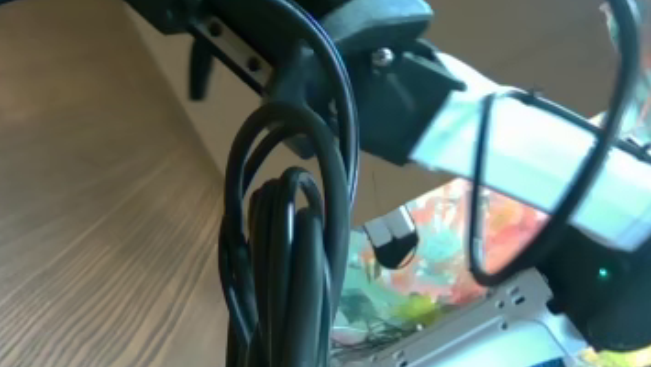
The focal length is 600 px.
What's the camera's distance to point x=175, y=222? Approx. 743 mm
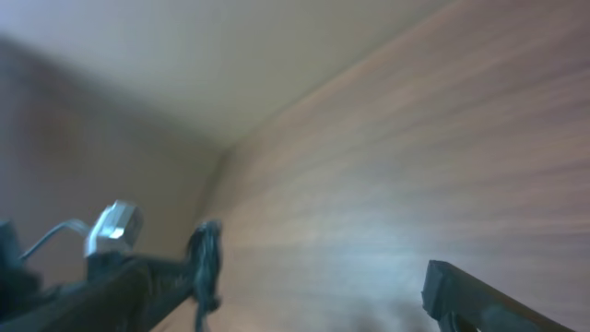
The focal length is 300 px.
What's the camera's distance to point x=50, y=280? Approx. 740 mm
